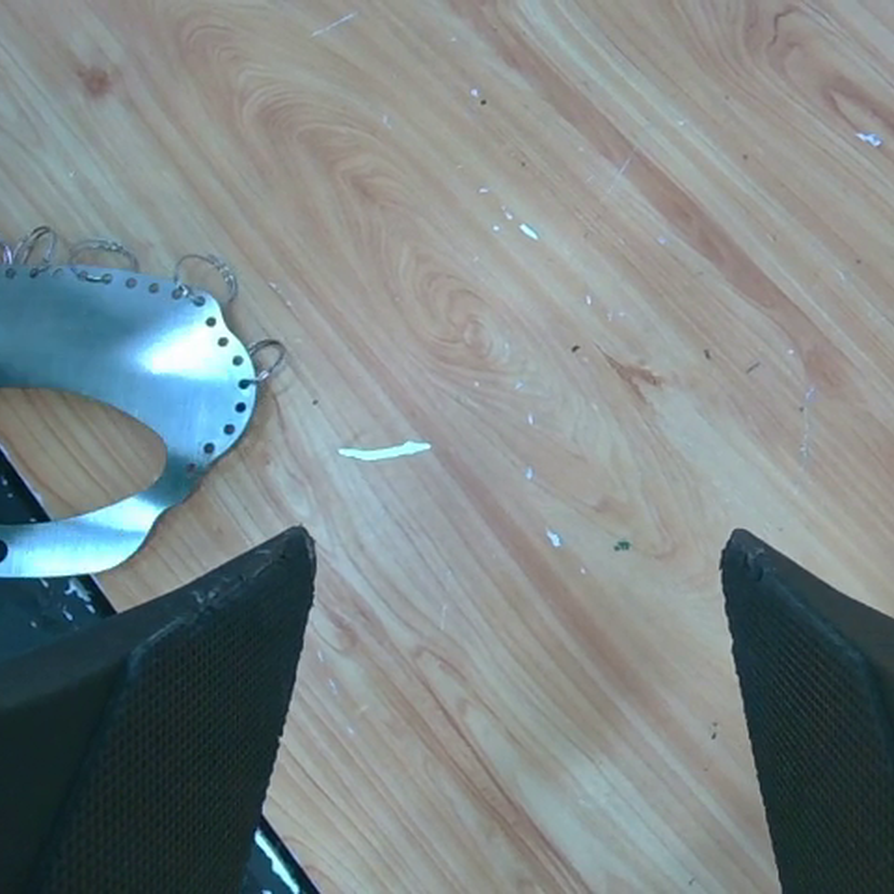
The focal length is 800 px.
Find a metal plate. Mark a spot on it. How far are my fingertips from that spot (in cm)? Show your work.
Where the fingertips would meet: at (515, 548), depth ≈ 14.9 cm
Metal plate: at (112, 336), depth ≈ 30.9 cm
Ahead = object depth − fingertip depth = 30.9 − 14.9 = 16.0 cm
Right of the fingertips ≈ -16.3 cm
Down from the fingertips ≈ -6.1 cm
Straight-line distance = √(ahead² + right² + down²) = √(16.0² + (-16.3)² + (-6.1)²) = 23.6 cm
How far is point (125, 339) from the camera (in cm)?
30.9
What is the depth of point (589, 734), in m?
0.28
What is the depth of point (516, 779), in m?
0.28
